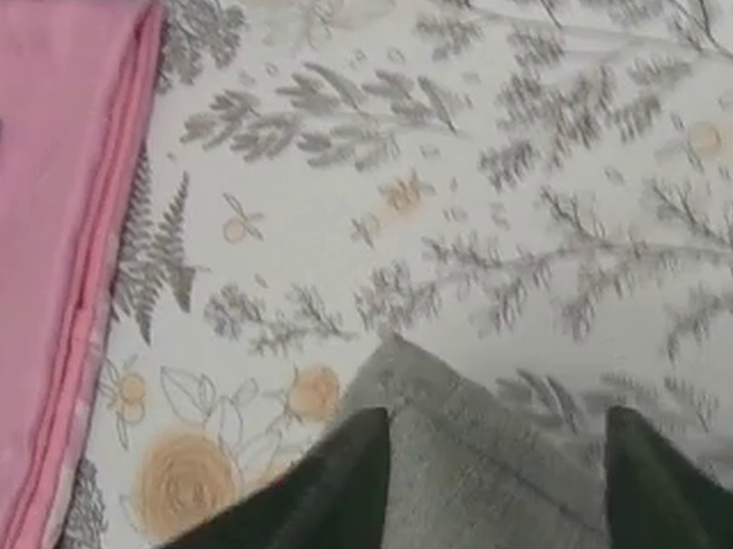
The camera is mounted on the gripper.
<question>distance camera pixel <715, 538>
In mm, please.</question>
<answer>85</answer>
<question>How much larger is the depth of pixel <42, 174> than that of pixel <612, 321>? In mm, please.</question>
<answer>103</answer>
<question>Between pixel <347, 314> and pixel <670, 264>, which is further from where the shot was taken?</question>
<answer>pixel <347, 314></answer>
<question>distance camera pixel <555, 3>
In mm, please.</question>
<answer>281</answer>
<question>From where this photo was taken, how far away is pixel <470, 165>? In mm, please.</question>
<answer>284</answer>
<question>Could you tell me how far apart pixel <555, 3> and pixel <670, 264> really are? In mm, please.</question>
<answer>92</answer>
